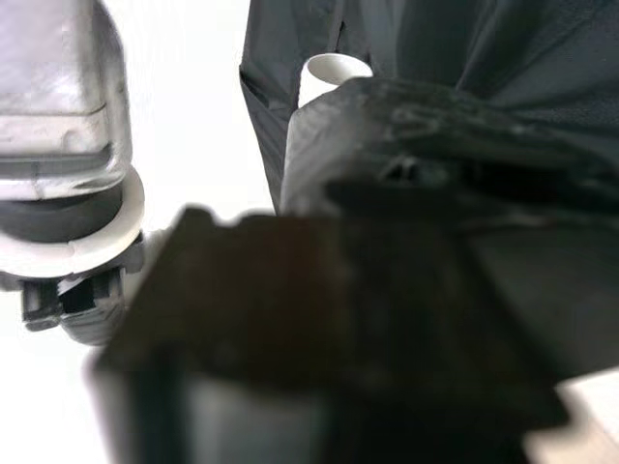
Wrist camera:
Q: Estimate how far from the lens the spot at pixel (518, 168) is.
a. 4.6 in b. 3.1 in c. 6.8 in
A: a
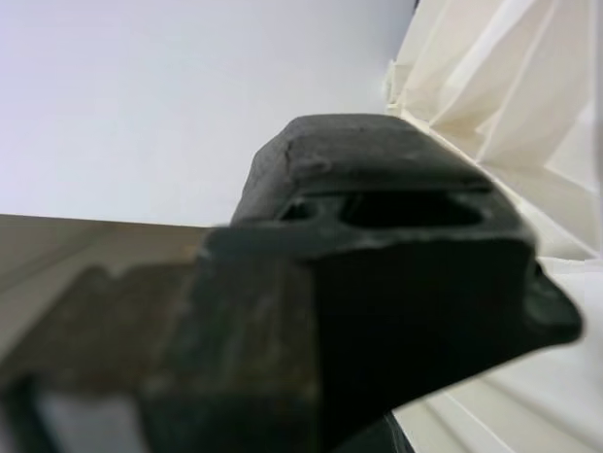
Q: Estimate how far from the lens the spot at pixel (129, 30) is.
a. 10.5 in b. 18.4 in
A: b
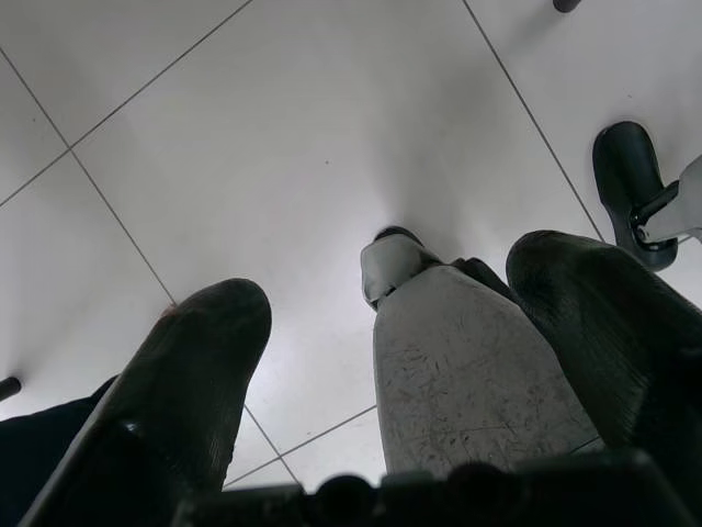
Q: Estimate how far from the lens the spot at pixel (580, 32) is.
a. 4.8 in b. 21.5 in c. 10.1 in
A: b
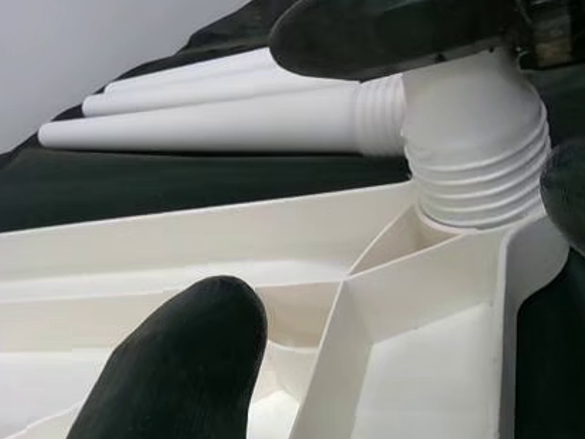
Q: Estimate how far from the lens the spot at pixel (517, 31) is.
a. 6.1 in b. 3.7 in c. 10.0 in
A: a
